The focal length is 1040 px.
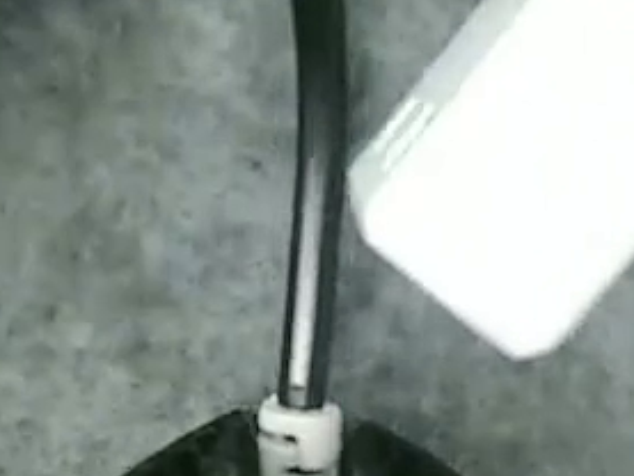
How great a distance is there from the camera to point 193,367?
130 millimetres

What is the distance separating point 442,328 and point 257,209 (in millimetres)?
29

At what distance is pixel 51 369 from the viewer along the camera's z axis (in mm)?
127

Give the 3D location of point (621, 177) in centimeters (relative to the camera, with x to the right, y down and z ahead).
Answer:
(2.8, -0.5, 9.4)

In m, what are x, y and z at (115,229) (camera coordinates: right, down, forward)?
(-0.024, -0.001, 0.125)

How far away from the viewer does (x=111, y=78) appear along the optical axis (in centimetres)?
12.2

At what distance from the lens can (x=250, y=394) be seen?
132 millimetres

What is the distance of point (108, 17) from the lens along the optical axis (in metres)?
0.120

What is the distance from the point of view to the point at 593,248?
0.310ft

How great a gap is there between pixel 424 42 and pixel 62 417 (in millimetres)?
64

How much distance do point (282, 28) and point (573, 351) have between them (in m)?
0.057

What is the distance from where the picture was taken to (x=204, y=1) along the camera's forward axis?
0.399 feet

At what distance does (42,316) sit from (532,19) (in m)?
0.068

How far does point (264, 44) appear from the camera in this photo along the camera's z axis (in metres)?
0.123

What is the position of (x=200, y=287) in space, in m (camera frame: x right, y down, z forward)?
(-0.014, 0.006, 0.128)

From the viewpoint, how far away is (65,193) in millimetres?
123

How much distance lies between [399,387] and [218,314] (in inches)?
1.01

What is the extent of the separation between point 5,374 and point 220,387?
26mm
